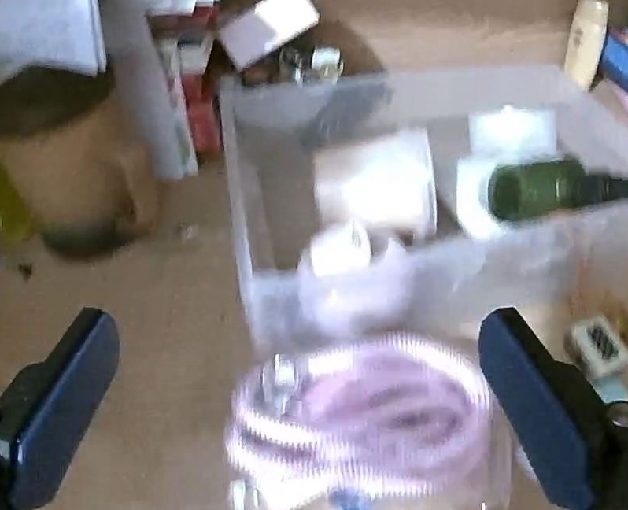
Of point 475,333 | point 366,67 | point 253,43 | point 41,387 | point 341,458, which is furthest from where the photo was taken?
point 366,67

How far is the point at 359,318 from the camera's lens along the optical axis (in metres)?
0.229

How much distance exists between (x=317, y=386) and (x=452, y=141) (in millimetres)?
230

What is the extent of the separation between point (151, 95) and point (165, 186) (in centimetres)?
7.3

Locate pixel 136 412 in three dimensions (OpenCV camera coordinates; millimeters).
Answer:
(-90, 85, 231)

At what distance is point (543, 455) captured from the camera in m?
0.078

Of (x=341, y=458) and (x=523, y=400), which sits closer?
(x=523, y=400)

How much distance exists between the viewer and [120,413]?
0.755 feet

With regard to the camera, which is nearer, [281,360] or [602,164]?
[281,360]

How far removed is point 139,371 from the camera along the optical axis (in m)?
0.247

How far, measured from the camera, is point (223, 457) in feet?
0.709

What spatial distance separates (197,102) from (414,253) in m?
0.208

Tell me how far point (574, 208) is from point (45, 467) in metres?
0.257

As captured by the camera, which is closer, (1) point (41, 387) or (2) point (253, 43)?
(1) point (41, 387)

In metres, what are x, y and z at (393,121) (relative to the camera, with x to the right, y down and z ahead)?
(0.058, -0.094, 0.333)

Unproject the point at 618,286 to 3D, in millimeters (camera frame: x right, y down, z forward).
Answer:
(198, 28, 271)

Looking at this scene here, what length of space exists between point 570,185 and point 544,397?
194 millimetres

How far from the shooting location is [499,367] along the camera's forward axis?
0.102m

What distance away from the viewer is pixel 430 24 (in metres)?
0.410

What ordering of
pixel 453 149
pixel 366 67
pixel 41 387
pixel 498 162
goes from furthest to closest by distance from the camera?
pixel 366 67
pixel 453 149
pixel 498 162
pixel 41 387

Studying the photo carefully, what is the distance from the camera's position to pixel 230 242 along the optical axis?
31.2 cm

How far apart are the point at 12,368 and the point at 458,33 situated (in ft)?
1.523

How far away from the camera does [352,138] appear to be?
0.336m
